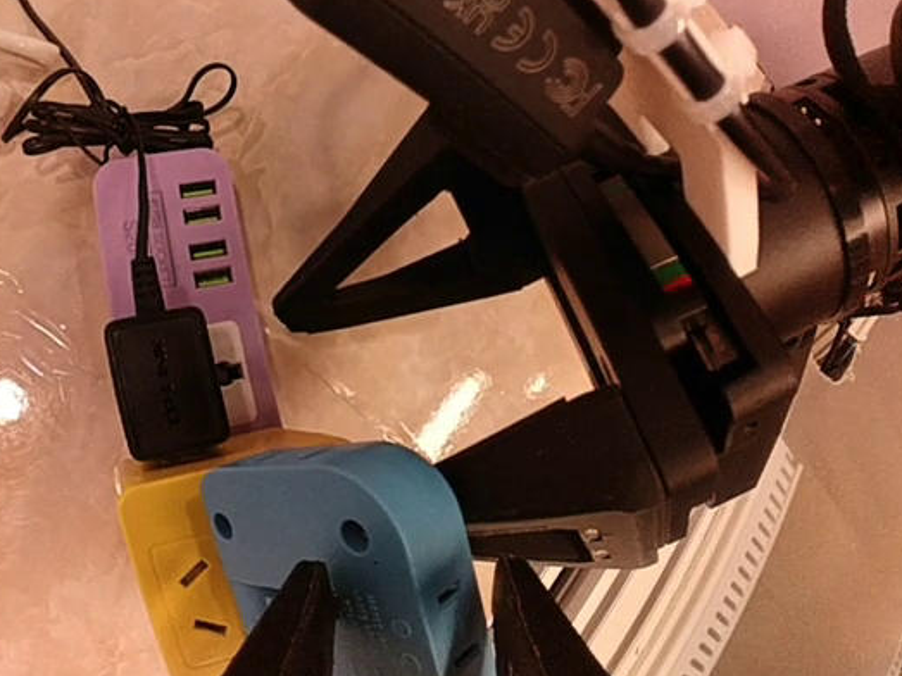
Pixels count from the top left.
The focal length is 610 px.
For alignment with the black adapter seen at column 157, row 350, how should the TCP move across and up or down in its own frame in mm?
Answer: 60 mm left, 12 mm up
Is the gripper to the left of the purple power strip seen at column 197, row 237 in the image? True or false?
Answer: False
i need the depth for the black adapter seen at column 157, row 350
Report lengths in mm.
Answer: 138 mm
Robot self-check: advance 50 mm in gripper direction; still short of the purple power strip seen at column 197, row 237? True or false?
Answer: True
